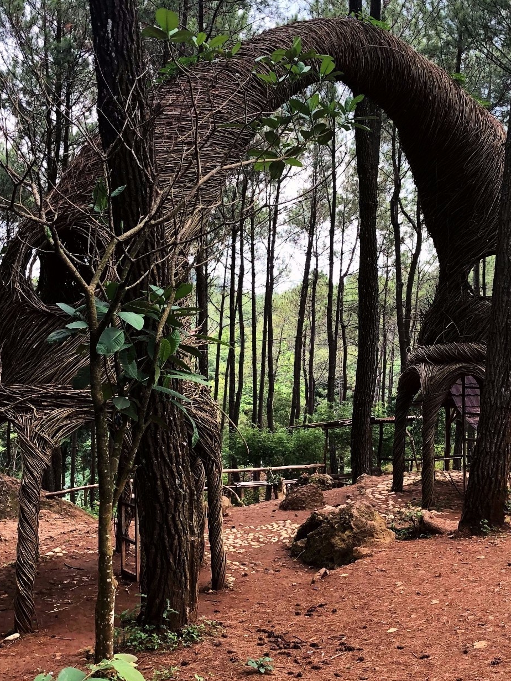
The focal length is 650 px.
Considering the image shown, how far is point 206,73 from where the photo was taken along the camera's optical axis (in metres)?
5.03

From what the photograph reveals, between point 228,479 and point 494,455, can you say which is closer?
point 494,455

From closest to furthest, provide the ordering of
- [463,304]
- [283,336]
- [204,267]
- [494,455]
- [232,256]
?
[494,455] < [463,304] < [204,267] < [232,256] < [283,336]

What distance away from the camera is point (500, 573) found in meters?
4.60

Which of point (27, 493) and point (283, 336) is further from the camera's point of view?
point (283, 336)

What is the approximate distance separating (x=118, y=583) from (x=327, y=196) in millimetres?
16809

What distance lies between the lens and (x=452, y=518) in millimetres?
6536

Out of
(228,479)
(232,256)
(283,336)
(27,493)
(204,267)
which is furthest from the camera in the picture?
(283,336)

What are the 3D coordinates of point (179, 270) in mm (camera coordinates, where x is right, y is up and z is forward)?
(-393, 371, 3419)

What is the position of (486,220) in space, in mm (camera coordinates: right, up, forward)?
(2777, 1436, 7585)

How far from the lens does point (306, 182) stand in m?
18.7

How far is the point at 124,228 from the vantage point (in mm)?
3709

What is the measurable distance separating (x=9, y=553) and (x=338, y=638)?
155 inches

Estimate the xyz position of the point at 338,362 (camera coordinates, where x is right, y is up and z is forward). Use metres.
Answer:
(5.55, -1.47, 42.63)

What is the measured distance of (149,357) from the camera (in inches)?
128

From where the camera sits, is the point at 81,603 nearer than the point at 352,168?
Yes

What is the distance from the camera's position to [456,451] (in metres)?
14.3

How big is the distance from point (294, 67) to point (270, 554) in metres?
4.66

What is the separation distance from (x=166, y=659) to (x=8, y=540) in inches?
180

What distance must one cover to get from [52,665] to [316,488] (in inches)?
230

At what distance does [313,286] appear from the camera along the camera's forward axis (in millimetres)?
21849

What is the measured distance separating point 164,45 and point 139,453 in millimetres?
3562

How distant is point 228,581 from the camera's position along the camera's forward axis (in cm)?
527
